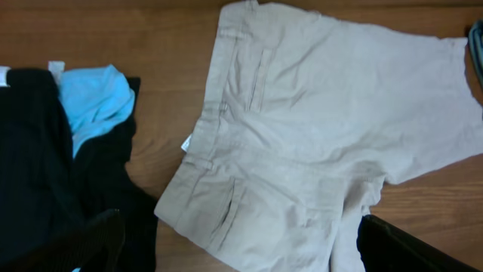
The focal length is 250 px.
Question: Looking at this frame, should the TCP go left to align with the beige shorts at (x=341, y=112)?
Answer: no

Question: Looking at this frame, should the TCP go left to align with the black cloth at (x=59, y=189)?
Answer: yes

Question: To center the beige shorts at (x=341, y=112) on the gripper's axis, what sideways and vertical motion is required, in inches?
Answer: right by 7.5, then down by 3.7

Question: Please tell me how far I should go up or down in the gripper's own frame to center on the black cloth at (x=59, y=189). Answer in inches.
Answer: down by 5.9

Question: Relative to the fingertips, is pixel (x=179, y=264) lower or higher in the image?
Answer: lower

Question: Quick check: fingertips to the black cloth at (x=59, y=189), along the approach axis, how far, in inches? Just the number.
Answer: 8.3

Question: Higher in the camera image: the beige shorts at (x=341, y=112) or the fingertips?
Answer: the beige shorts at (x=341, y=112)

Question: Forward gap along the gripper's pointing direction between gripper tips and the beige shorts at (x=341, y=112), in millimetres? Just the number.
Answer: 373

